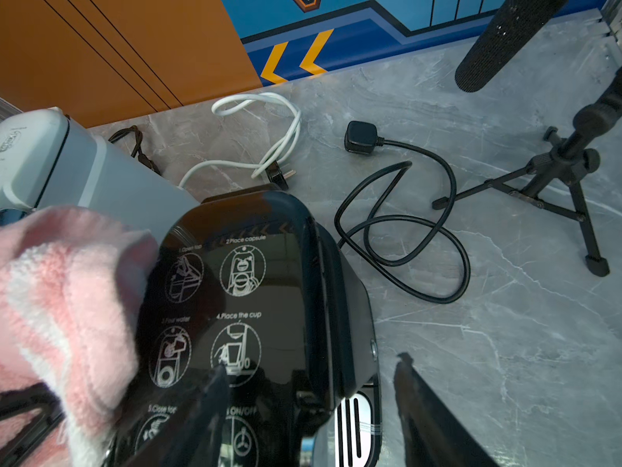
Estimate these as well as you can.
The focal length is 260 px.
How far does the camera sit from the point at (180, 108)? I'd estimate 57.8cm.
the camera and the point at (565, 106) more than 16cm apart? Answer yes or no. yes
Farther one, the point at (75, 448) or the point at (103, 235)? Looks like the point at (103, 235).
How far does the camera sit from the point at (46, 223)? It's 12.6cm away.
How far apart are the point at (128, 391) and the point at (455, 402) in real space, point to point? Approximately 30.1cm.
between the point at (128, 391) and the point at (455, 402) which is further from camera It's the point at (455, 402).
dist the point at (75, 448) to the point at (103, 235)? About 8.6cm apart.
